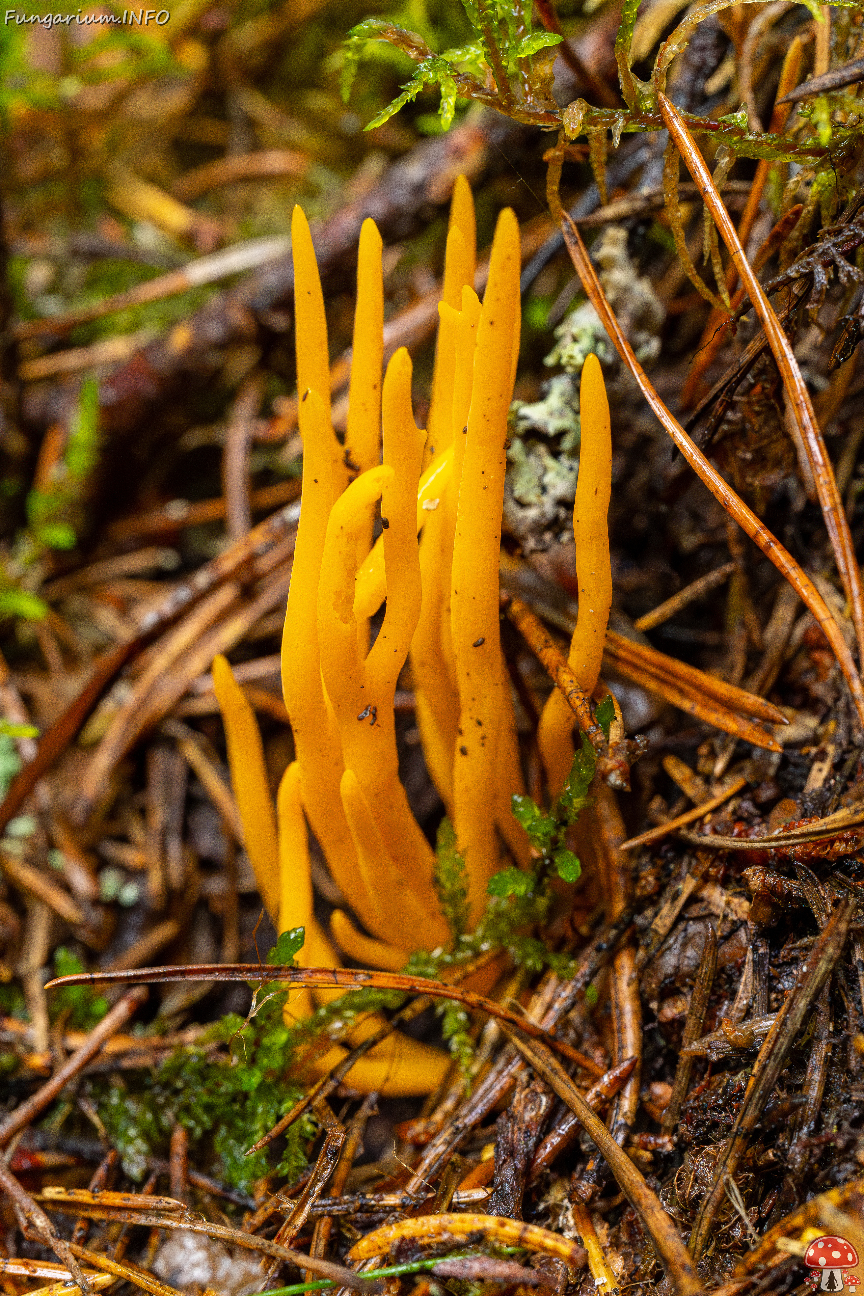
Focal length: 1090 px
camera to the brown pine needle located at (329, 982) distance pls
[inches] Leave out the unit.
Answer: 3.4
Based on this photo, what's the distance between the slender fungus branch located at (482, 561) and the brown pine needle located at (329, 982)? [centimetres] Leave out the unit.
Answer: 3.6
